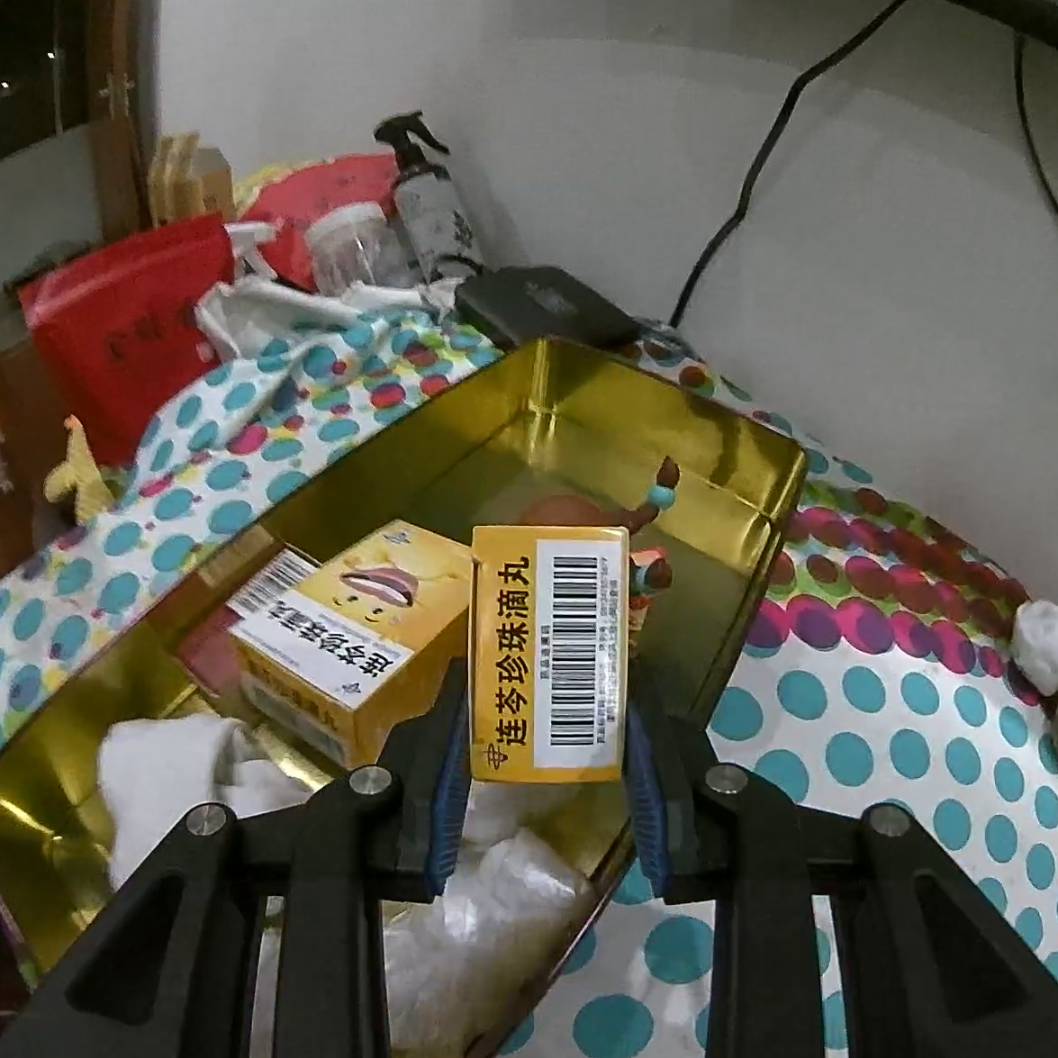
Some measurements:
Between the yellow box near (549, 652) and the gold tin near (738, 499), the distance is 0.203 m.
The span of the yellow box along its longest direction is 0.050 m.
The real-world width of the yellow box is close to 0.031 m.
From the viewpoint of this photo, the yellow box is 0.105 m away.
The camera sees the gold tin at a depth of 0.277 m.
